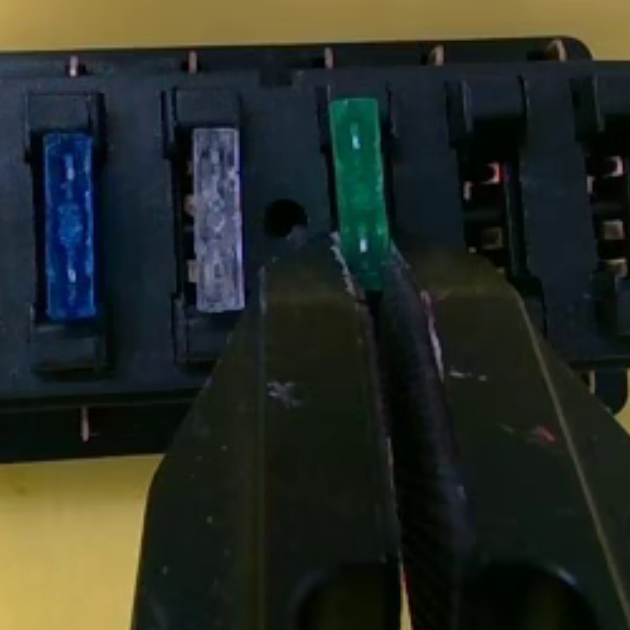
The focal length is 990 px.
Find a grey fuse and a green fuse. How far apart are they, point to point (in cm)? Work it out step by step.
Grey fuse: pixel (217, 220), depth ≈ 10.4 cm
Green fuse: pixel (356, 185), depth ≈ 10.5 cm
Offset across the image ≈ 1.5 cm
Depth offset = 10.5 − 10.4 = 0.1 cm
Distance = √(offset across the image² + depth offset²) = √(1.5² + 0.1²) = 1.5 cm
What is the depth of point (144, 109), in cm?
10.8
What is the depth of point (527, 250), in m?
0.108
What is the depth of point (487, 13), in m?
0.141
